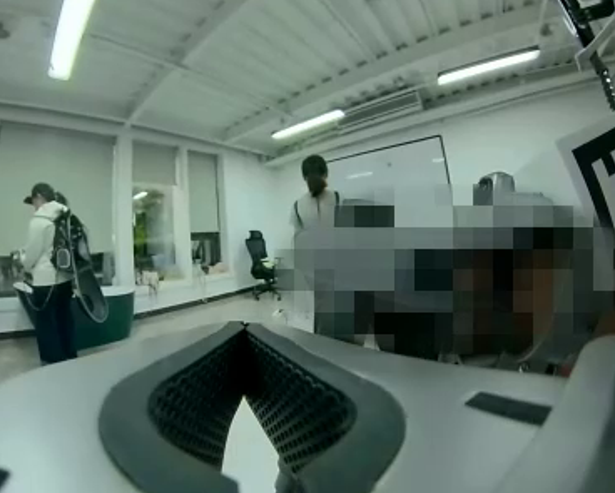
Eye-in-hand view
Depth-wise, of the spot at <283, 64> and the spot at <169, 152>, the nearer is the spot at <283, 64>.
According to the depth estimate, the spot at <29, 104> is 1.4m from the camera.
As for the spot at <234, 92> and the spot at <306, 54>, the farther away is the spot at <234, 92>.
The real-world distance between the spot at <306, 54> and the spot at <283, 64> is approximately 0.3m.
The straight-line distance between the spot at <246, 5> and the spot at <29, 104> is 2.6m.
